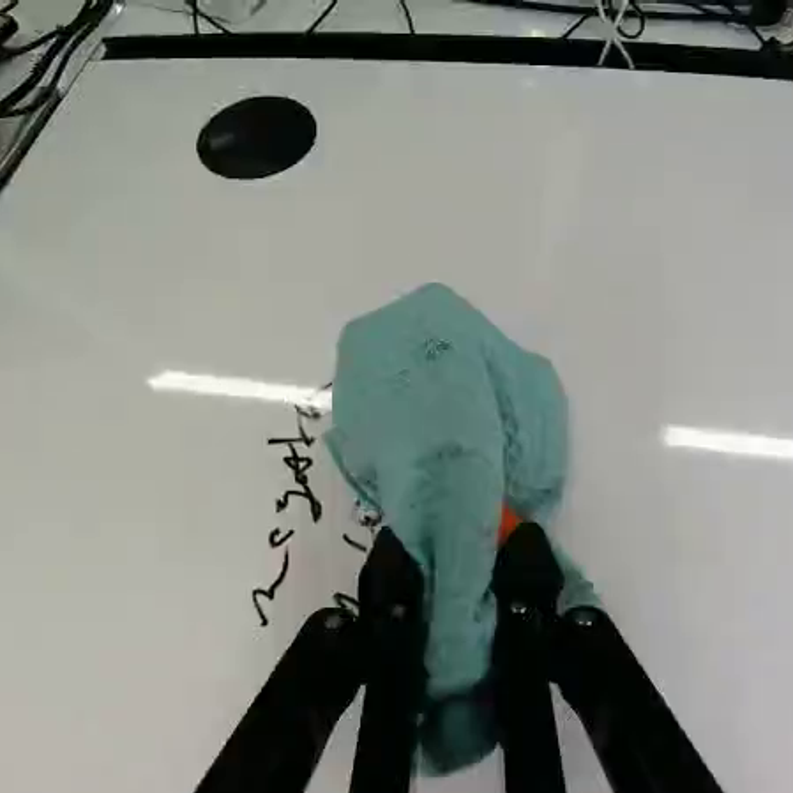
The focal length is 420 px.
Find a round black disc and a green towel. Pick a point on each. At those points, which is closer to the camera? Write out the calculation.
Round black disc: pixel (258, 136), depth ≈ 30.1 cm
Green towel: pixel (447, 431), depth ≈ 13.5 cm
Compare the depths: 13.5 < 30.1
Closer: green towel
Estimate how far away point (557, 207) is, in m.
0.271
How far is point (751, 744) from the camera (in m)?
0.168
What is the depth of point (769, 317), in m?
0.239
